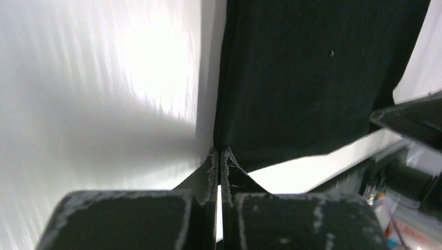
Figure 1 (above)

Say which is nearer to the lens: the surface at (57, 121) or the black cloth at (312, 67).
The surface at (57, 121).
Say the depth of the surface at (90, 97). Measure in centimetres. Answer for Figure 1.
9.7 centimeters.
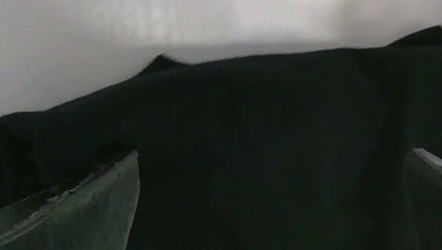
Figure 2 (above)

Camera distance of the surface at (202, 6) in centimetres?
16.7 centimeters.
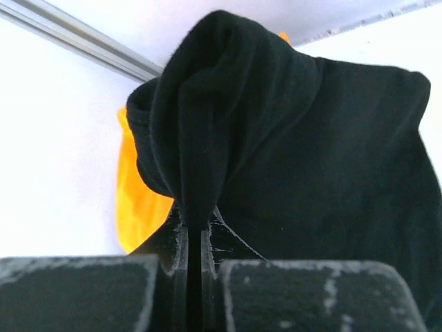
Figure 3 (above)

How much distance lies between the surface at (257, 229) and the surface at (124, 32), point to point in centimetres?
34.2 centimeters.
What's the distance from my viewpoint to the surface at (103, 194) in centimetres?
41.7 centimeters.
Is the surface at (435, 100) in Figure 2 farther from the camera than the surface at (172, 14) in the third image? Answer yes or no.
No.
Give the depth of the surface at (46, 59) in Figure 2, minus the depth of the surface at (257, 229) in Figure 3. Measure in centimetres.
-3.0 centimeters.
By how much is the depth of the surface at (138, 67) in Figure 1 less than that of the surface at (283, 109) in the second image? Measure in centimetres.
8.5 centimeters.
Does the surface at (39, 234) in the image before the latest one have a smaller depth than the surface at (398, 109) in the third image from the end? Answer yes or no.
Yes.
